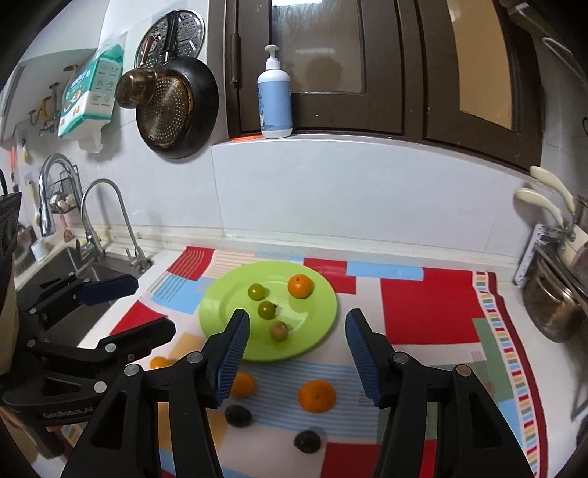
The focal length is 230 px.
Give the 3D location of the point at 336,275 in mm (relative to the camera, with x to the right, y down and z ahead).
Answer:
(73, 42, 420)

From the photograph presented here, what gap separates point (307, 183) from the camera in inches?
15.48

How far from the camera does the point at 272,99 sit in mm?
325

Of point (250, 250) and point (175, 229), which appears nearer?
point (250, 250)

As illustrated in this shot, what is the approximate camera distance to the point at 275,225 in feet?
1.488

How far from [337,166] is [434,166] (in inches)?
6.84

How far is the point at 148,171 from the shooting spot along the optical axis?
443mm

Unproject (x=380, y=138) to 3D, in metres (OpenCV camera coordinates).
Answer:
(0.158, -0.219, 0.372)

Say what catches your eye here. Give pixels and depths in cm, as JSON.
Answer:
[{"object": "patchwork mat", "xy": [430, 313], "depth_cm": 32.7}]

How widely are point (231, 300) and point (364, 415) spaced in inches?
10.78

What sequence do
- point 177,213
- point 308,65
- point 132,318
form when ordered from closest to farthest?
point 132,318 → point 308,65 → point 177,213

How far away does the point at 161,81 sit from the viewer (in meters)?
0.278

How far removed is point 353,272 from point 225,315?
0.245 meters

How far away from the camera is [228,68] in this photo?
1.107ft

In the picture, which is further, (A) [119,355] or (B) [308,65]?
(B) [308,65]

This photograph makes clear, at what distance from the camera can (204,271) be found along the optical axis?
1.475 feet

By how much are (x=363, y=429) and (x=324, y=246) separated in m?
0.330

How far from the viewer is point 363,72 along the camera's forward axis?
12.67 inches
